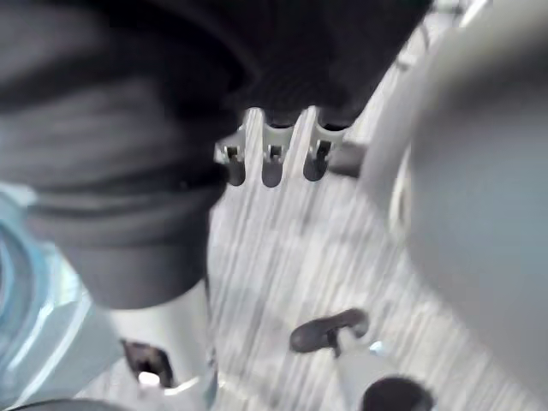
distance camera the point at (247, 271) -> Looks like 24.8 in.
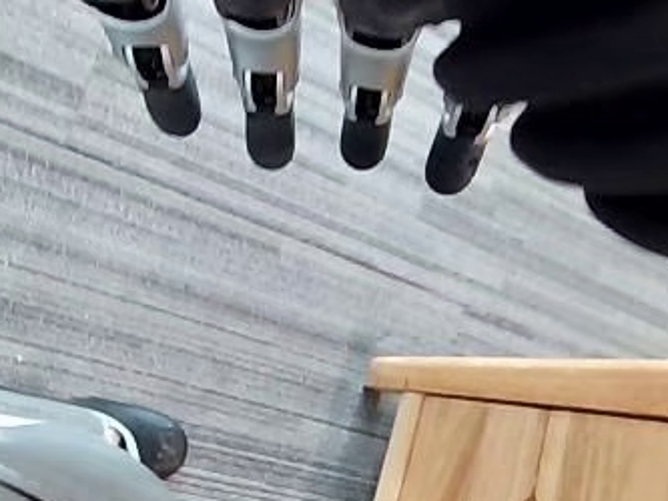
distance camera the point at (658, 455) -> Looks like 12.7 in.
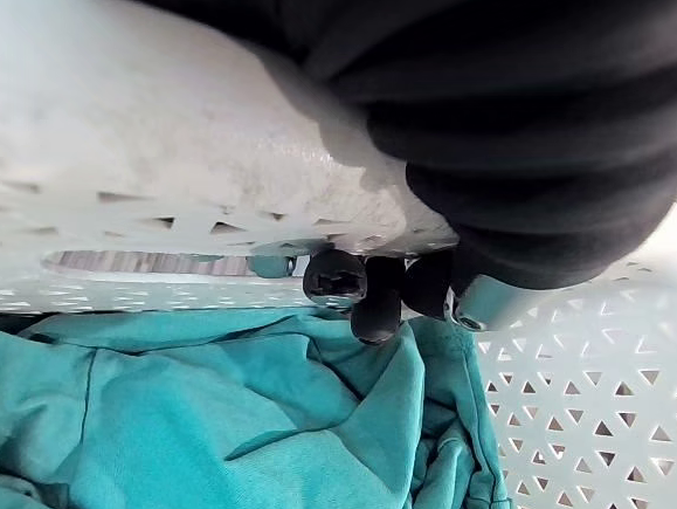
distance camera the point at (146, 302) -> Looks like 5.2 in.
